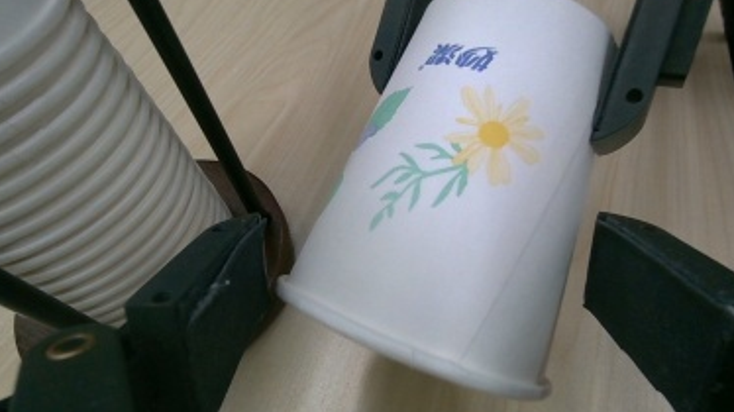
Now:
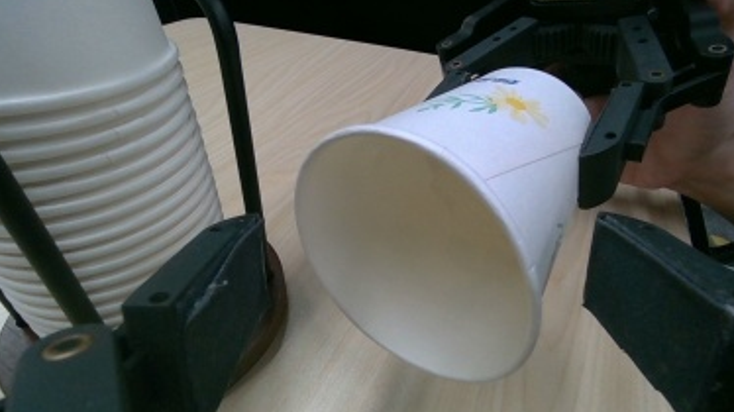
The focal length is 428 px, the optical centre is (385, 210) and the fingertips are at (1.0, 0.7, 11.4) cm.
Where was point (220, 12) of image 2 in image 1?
out of view
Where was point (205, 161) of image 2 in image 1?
[154, 117]
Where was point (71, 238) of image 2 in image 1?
[15, 248]
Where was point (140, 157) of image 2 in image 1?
[61, 144]
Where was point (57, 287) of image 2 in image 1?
[26, 305]
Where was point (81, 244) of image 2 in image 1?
[32, 250]
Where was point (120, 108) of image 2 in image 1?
[4, 94]
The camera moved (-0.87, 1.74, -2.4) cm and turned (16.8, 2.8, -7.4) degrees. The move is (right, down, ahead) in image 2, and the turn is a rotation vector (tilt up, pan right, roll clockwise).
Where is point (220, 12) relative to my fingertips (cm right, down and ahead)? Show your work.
Match in image 1: out of view, so can't triangulate
Depth: about 12.5 cm
Right of the camera = (x - centre x) * depth / focal length = (220 - 385) * 12.5 / 428 = -4.8 cm
Down from the camera = (y - centre y) * depth / focal length = (12 - 210) * 12.5 / 428 = -5.8 cm
From the fingertips = (right, down, depth) - fingertips = (-4.8, -5.8, 12.5) - (1.0, 0.7, 11.4) = (-5.8, -6.5, 1.1) cm
Would the fingertips close on that exact spot? no
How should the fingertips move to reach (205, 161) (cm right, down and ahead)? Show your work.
Match in image 1: (154, 117)
Lens distortion: small
Without the rotation = (154, 117) rotated by (-16.8, -2.8, 7.4) degrees = (140, 213)
Disparity in x = 140 - 205 = -65 px
Pixels from centre = 140 - 385 = -245 px
Depth = (focal length * move right - pixels from centre * move ahead) / disparity = (428 * (-0.87) - (-245) * (-2.4)) / (-65) = (-372.36 - 588) / (-65) = -960.36 / (-65) = 14.8 cm
Right of the camera = (x - centre x) * depth / focal length = (205 - 385) * 14.8 / 428 = -6.2 cm
Down from the camera = (y - centre y) * depth / focal length = (161 - 210) * 14.8 / 428 = -1.7 cm
From the fingertips = (right, down, depth) - fingertips = (-6.2, -1.7, 14.8) - (1.0, 0.7, 11.4) = (-7.2, -2.4, 3.4) cm
Would the fingertips close on that exact spot? no
